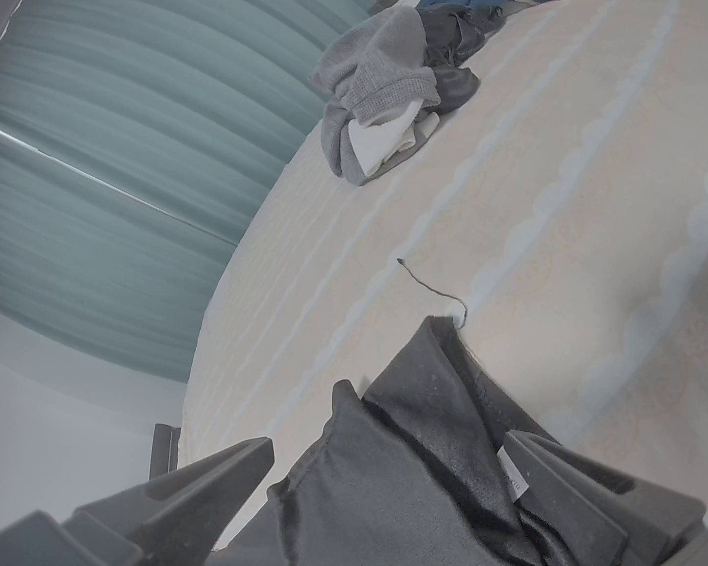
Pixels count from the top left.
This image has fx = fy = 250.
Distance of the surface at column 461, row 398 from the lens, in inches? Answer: 3.9 in
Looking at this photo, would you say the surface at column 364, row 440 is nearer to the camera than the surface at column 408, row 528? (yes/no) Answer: no
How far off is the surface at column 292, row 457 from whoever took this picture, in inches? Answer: 7.7 in
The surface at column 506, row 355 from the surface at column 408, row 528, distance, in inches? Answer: 3.8 in
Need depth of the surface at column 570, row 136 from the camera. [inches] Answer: 4.4 in
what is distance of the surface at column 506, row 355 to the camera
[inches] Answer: 4.0 in
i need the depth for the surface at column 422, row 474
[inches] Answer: 3.7 in
